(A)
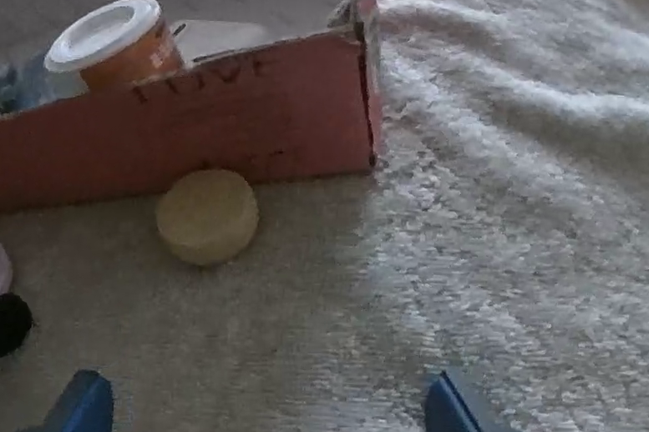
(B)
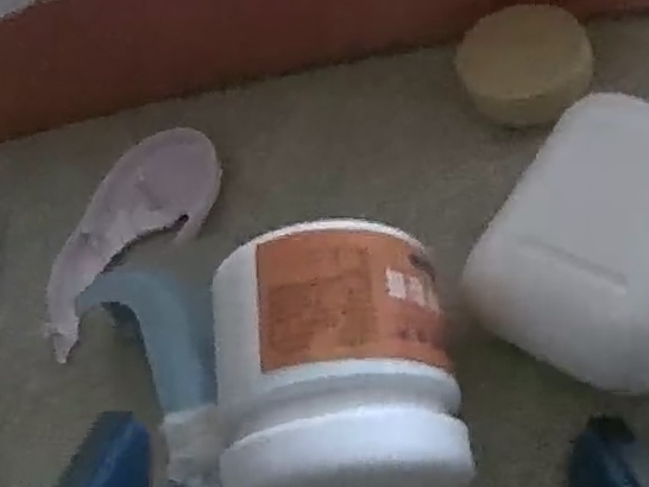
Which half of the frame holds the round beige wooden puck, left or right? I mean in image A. left
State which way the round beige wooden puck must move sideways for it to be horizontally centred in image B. left
